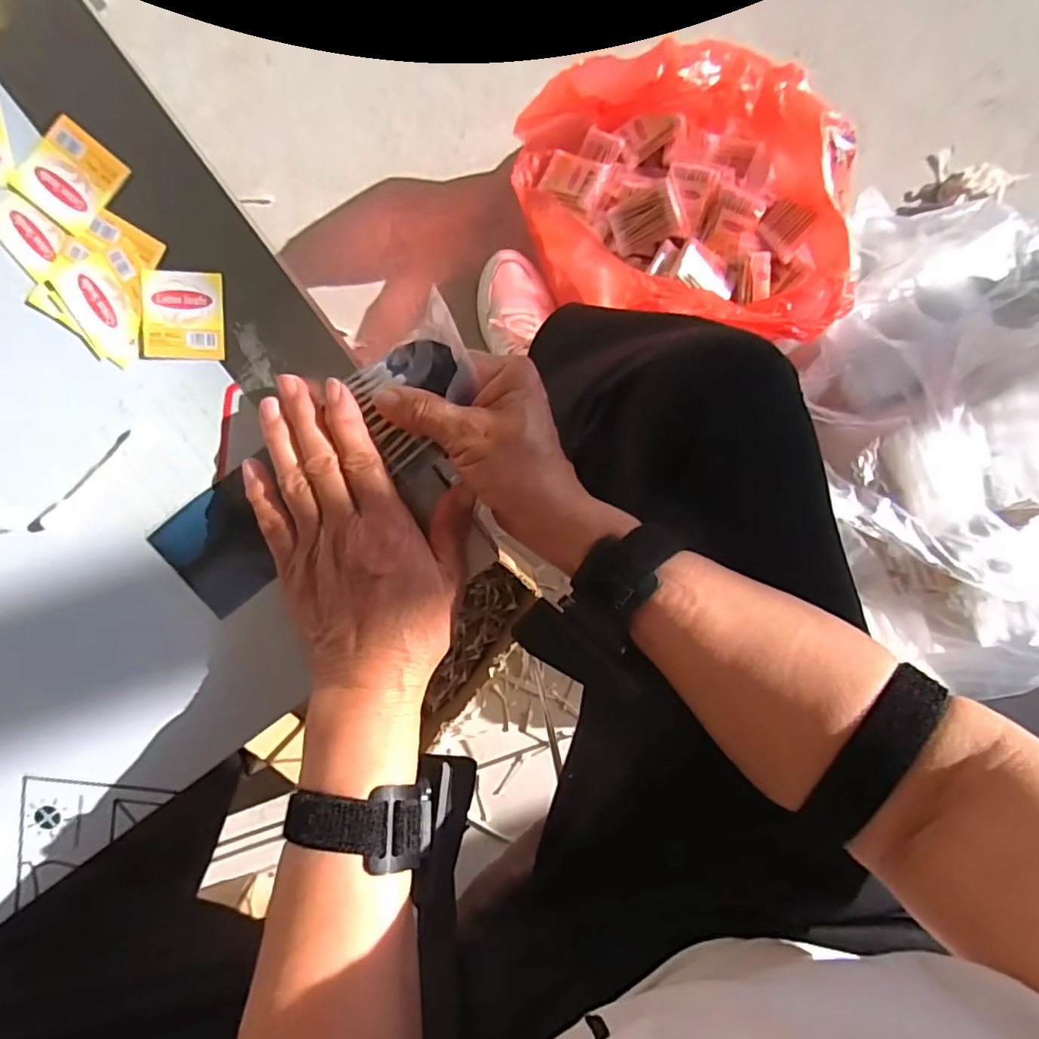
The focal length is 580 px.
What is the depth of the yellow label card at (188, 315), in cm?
30.0
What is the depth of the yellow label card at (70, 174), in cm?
28.7
